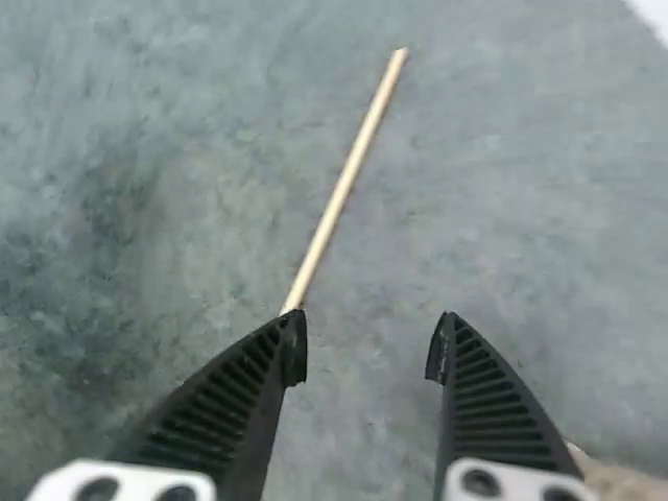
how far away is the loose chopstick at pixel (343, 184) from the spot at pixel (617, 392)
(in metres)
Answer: The distance is about 0.187 m.
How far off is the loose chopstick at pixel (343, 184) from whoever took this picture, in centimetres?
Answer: 26.2 cm or so.
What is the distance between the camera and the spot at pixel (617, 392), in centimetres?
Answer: Depth: 25.8 cm.
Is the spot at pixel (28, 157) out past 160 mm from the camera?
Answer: yep
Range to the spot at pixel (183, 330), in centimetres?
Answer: 23.8 cm from the camera.
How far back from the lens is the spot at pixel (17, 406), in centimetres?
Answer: That's 21.8 cm.
